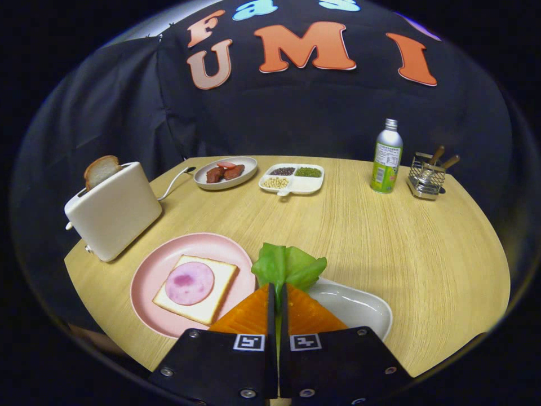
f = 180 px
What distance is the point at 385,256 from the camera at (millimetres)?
Maybe 232 millimetres.
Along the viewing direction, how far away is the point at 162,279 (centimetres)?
It's about 23.1 centimetres away.
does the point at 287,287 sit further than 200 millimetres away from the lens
No
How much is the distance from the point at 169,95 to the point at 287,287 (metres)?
I get 1.204 metres.
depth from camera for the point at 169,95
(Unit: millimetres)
It's 782 millimetres away.
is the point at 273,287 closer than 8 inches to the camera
Yes
